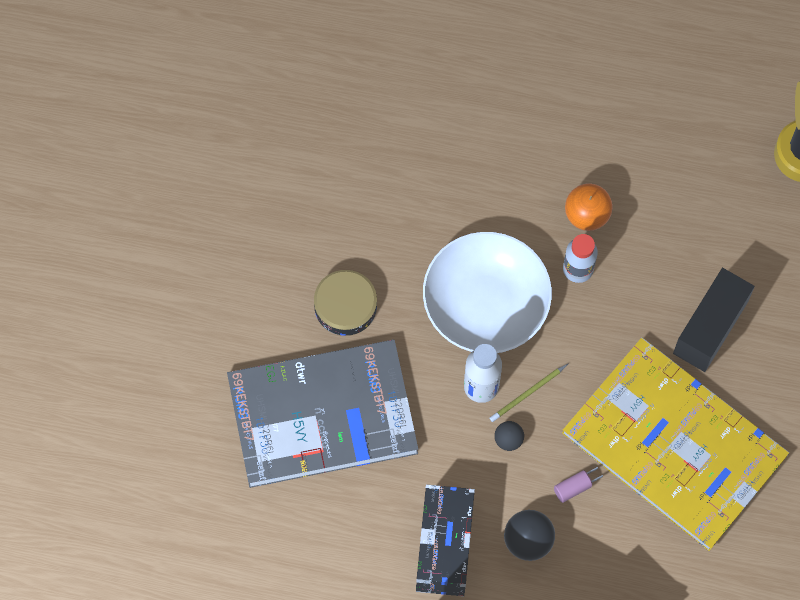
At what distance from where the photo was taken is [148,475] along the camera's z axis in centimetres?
332.0

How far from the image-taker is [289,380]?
10.952ft

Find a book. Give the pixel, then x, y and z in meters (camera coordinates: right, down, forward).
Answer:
(322, 413), at (-0.103, 0.151, 3.324)

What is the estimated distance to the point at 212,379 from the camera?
11.035ft

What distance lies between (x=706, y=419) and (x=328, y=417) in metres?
0.503

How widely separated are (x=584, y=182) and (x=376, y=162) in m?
0.289

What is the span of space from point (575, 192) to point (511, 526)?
475mm

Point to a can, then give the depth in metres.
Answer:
(345, 302), 3.363 metres

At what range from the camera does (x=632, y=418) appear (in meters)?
3.331

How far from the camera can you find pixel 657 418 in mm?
3331

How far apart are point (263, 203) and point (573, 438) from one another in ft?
1.769

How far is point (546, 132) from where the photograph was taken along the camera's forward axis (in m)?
3.481

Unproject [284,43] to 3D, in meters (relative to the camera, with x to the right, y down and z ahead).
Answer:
(-0.163, -0.361, 3.523)

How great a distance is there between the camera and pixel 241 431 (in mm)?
3315

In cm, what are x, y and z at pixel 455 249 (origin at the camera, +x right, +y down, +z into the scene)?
(7.5, -6.9, 339.6)

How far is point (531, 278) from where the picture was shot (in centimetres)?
339.5
